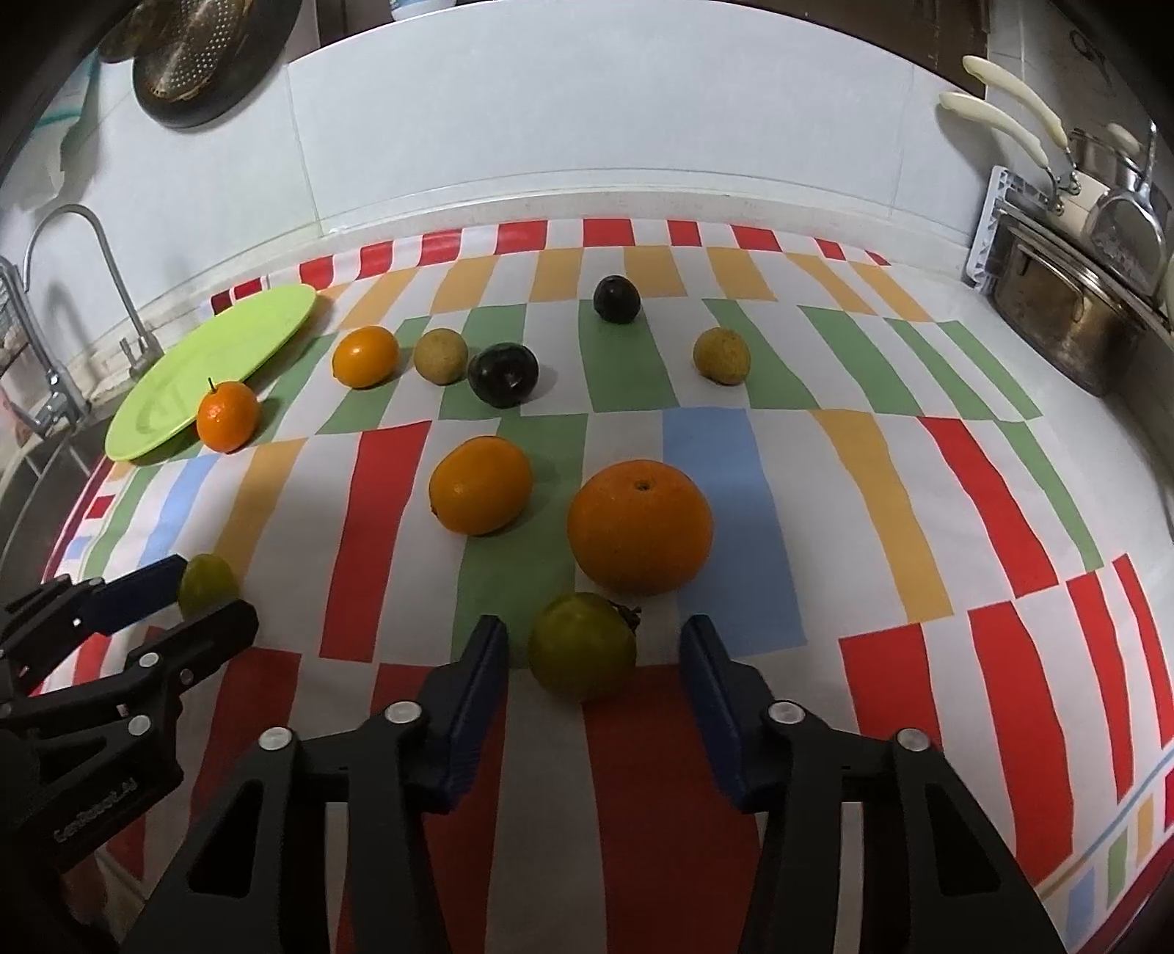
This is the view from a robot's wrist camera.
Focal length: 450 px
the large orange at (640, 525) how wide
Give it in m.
0.040
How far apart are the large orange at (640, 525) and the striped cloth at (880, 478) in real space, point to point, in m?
0.120
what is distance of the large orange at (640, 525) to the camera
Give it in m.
0.116
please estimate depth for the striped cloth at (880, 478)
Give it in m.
0.163
